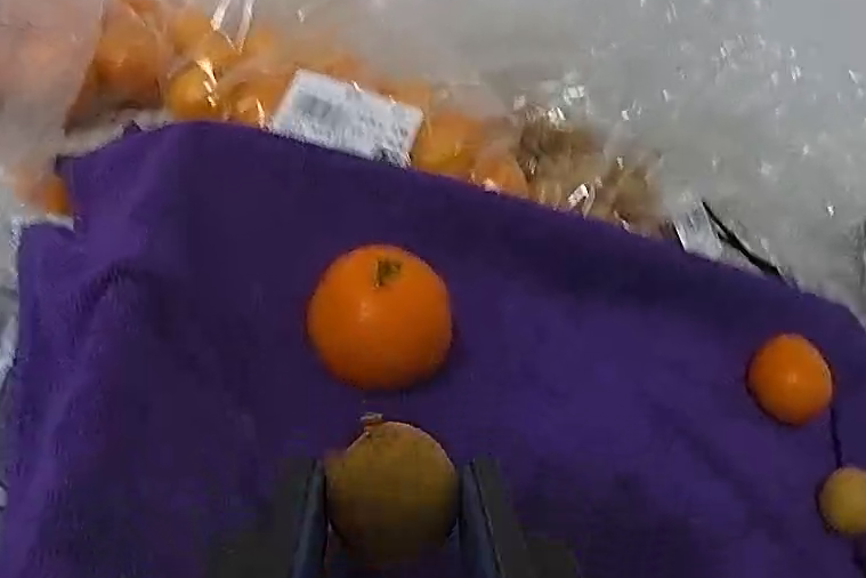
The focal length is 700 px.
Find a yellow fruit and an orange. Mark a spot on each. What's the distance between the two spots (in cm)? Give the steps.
Yellow fruit: at (391, 484), depth ~ 11.2 cm
Orange: at (379, 314), depth ~ 19.1 cm
Gap across the image ~ 2.7 cm
Depth gap = 19.1 - 11.2 = 7.9 cm
Straight-line distance = sqrt(gap across the image**2 + depth gap**2) = sqrt(2.7**2 + 7.9**2) = 8.3 cm
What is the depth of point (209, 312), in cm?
18.5
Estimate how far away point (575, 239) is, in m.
0.265
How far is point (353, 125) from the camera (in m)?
0.284
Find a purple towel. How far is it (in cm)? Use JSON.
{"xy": [163, 382], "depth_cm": 15.8}
